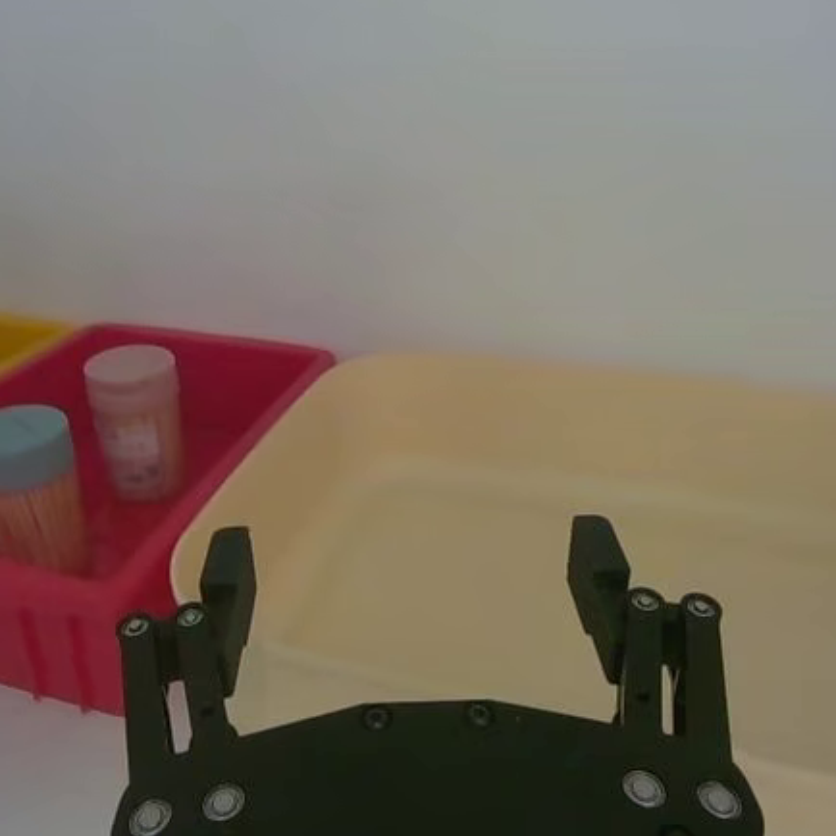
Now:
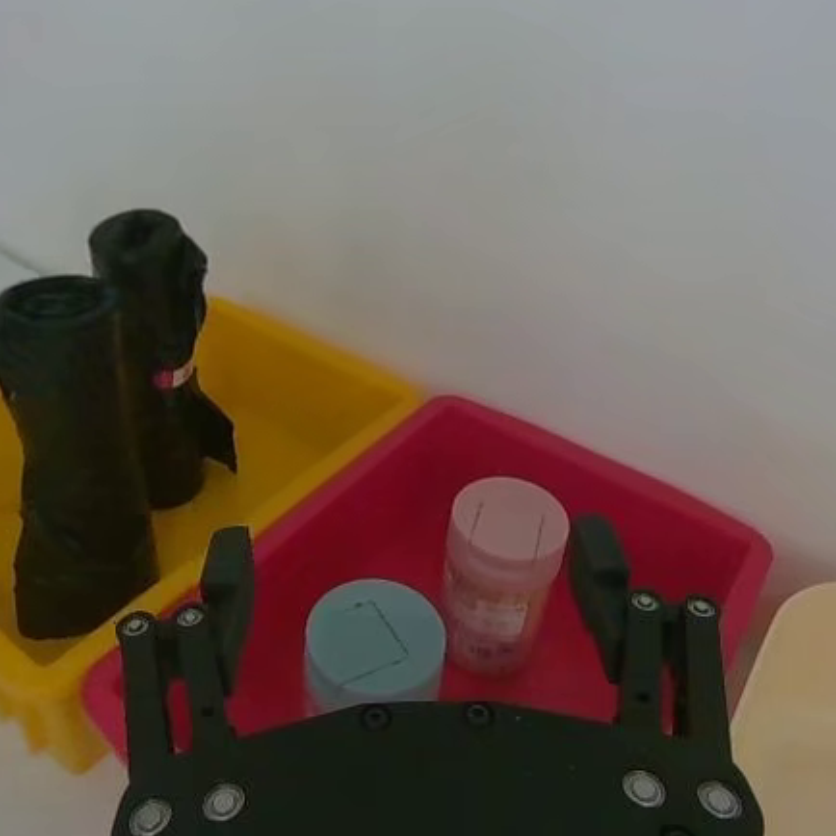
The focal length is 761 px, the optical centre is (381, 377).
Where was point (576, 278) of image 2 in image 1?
[162, 203]
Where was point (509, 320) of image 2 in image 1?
[128, 251]
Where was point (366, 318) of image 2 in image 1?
[25, 286]
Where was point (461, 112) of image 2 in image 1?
[50, 98]
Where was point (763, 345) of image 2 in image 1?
[287, 215]
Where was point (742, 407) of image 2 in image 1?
[291, 265]
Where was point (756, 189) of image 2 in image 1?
[246, 107]
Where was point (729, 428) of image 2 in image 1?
[289, 284]
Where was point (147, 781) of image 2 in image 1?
on the gripper
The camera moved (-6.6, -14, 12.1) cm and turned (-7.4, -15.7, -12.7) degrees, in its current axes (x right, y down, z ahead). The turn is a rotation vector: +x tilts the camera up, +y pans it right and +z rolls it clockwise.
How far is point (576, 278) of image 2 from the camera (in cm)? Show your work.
In image 1: (162, 203)
Lens distortion: small
Without the rotation = (162, 203) rotated by (7.4, 15.7, 12.7) degrees = (425, 82)
Parallax in y = 82 - 278 = -196 px
Pixels from centre = 82 - 377 = -295 px
Depth = (focal length × move down - pixels from centre × move ahead) / parallax = (761 × (-14) - (-295) × 12.1) / (-196) = (-10654 - (-3569.5)) / (-196) = -7084.5 / (-196) = 36.1 cm
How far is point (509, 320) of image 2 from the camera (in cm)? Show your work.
In image 1: (128, 251)
Lens distortion: small
Without the rotation = (128, 251) rotated by (7.4, 15.7, 12.7) degrees = (383, 126)
Parallax in y = 126 - 320 = -194 px
Pixels from centre = 126 - 377 = -251 px
Depth = (focal length × move down - pixels from centre × move ahead) / parallax = (761 × (-14) - (-251) × 12.1) / (-194) = (-10654 - (-3037.1)) / (-194) = -7616.9 / (-194) = 39.3 cm
